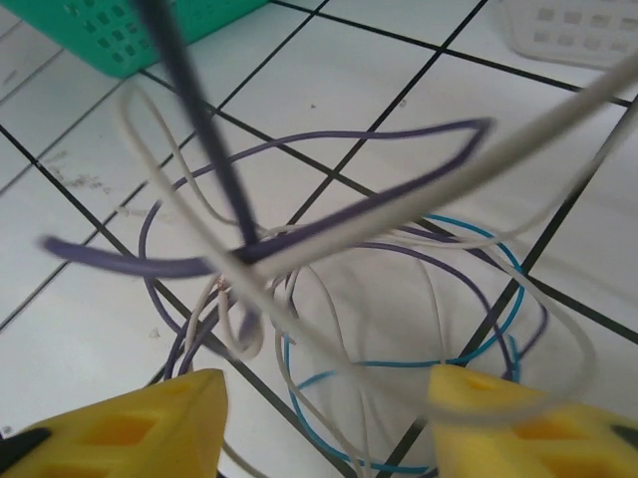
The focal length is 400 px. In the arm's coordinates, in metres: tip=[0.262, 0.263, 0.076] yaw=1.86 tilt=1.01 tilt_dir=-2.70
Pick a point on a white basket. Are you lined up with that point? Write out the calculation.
White basket: pixel (579, 32)
Going straight down, the gripper lands at: (369, 419)
Error right in the picture: about 0.109 m
Error up in the picture: about 0.147 m
Picture right, in the arm's axes = (cos(yaw), sin(yaw)) = (cos(1.86), sin(1.86)) = (-0.285, 0.958)
Picture up, in the arm's axes = (-sin(yaw), cos(yaw)) = (-0.958, -0.285)
Move = error right * picture right + error up * picture up = 0.109 * (-0.285, 0.958) + 0.147 * (-0.958, -0.285) = (-0.172, 0.063) m
Target = tip + move = (0.262, 0.263) + (-0.172, 0.063) = (0.090, 0.326) m
Length of the move = sqrt((-0.172)^2 + 0.063^2) = 0.183 m
Lined up (within 0.02 m)? 0.183 >= 0.02, so no
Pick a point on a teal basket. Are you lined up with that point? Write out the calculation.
Teal basket: pixel (103, 30)
Going straight down, the gripper lands at: (369, 419)
Error right in the picture: about -0.145 m
Error up in the picture: about 0.229 m
Picture right, in the arm's axes = (cos(yaw), sin(yaw)) = (cos(1.86), sin(1.86)) = (-0.285, 0.958)
Picture up, in the arm's axes = (-sin(yaw), cos(yaw)) = (-0.958, -0.285)
Move = error right * picture right + error up * picture up = -0.145 * (-0.285, 0.958) + 0.229 * (-0.958, -0.285) = (-0.178, -0.204) m
Target = tip + move = (0.262, 0.263) + (-0.178, -0.204) = (0.084, 0.059) m
Length of the move = sqrt((-0.178)^2 + (-0.204)^2) = 0.271 m
Lined up (within 0.02 m)? 0.271 >= 0.02, so no
